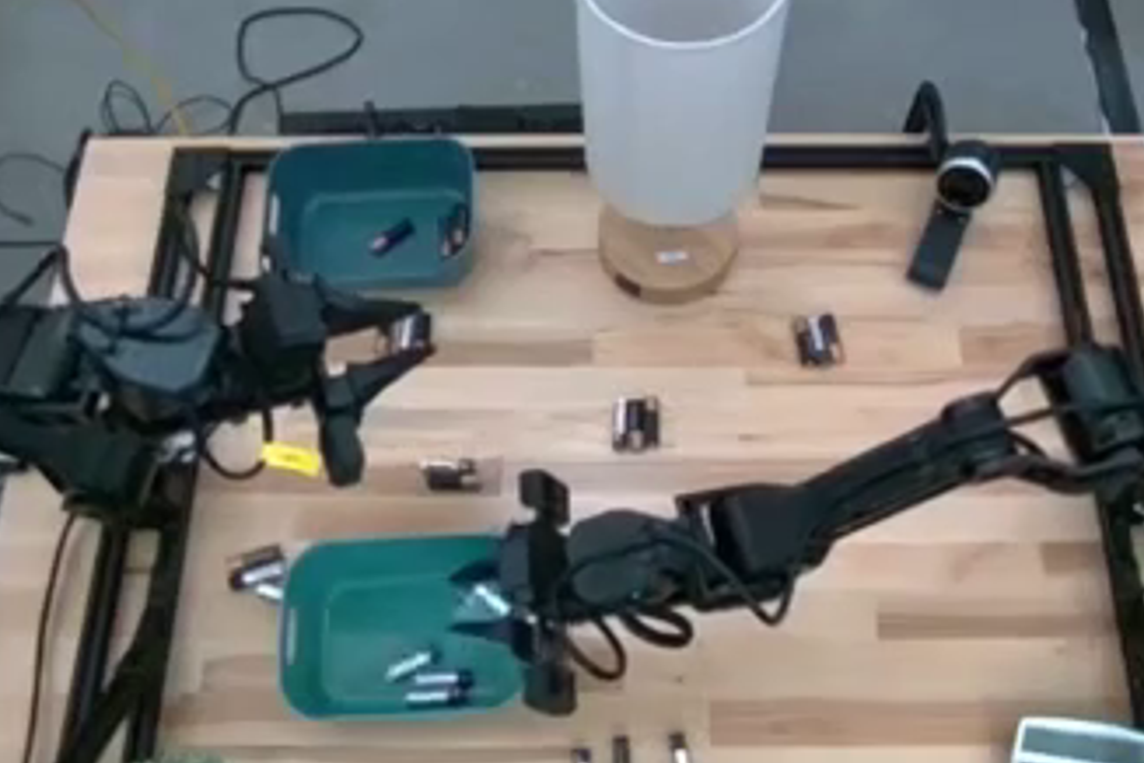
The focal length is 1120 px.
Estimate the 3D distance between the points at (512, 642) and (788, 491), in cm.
23.3
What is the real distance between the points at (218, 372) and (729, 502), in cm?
36.0
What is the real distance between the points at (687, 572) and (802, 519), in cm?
8.8
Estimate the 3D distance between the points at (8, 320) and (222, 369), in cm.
13.6
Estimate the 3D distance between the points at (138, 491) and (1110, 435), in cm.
74.1
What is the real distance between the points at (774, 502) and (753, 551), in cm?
3.7
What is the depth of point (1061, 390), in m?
0.716
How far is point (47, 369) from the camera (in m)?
0.695
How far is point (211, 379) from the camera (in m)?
0.725
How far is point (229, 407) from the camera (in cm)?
73.5
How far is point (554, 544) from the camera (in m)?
0.801
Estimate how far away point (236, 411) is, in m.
0.740
